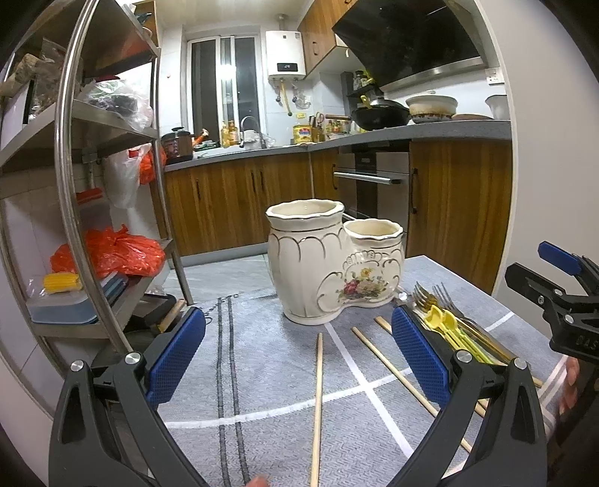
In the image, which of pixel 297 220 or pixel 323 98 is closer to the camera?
pixel 297 220

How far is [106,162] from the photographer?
0.687 meters

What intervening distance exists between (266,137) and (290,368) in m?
2.067

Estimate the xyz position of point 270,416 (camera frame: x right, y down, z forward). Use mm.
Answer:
(-21, 140, 150)

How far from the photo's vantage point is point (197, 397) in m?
0.164

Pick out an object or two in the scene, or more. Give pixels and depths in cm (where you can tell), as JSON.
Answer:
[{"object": "cream ceramic two-pot utensil holder", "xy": [328, 267], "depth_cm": 22.8}, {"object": "steel shelf rack", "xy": [71, 187]}]

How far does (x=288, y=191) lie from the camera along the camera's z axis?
167.5 cm

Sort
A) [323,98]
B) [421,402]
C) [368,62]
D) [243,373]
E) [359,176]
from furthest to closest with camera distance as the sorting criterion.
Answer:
[323,98], [368,62], [359,176], [243,373], [421,402]

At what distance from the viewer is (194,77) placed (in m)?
1.711

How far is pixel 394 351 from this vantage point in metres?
0.205

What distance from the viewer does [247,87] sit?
6.241ft

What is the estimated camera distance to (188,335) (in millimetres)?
90

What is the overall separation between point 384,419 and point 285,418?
8.0 cm

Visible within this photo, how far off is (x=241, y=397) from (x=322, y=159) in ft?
4.706

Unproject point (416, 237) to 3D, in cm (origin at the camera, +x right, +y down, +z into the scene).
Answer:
(40.7, -2.7, 70.6)

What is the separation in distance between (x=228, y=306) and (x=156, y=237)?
1474mm

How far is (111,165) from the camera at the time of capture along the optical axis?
0.688 m

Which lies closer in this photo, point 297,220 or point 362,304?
point 297,220
